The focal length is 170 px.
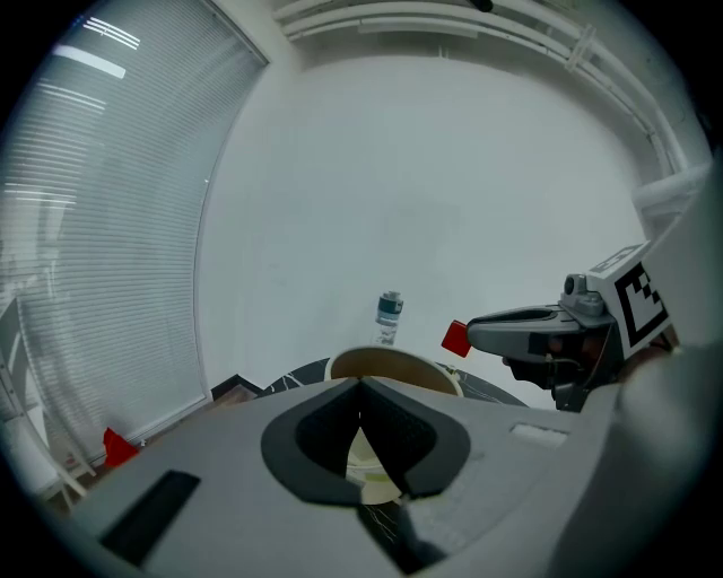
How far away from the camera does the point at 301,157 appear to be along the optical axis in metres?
0.781

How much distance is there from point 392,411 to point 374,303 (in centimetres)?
70.4

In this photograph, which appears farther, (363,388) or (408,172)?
(408,172)

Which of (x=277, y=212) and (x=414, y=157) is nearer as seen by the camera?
(x=414, y=157)

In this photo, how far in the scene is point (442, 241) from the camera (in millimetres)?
683

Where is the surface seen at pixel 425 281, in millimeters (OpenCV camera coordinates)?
(280, -35, 714)

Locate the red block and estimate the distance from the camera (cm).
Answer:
(456, 338), 16.9 cm

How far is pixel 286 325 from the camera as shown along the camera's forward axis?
34.92 inches

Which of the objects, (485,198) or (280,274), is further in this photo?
(280,274)

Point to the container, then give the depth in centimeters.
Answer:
(393, 365), 28.2 centimeters

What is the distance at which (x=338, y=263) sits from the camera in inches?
31.28

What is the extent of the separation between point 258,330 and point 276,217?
0.674m

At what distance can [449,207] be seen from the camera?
0.661 m

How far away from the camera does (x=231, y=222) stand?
2.675 ft

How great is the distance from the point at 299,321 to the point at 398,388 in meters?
0.859

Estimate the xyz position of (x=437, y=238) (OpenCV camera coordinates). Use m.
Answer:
(0.333, -0.222, 0.687)

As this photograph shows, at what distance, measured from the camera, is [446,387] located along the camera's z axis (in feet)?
0.683

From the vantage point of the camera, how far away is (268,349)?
36.73 inches

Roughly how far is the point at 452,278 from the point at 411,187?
446 mm
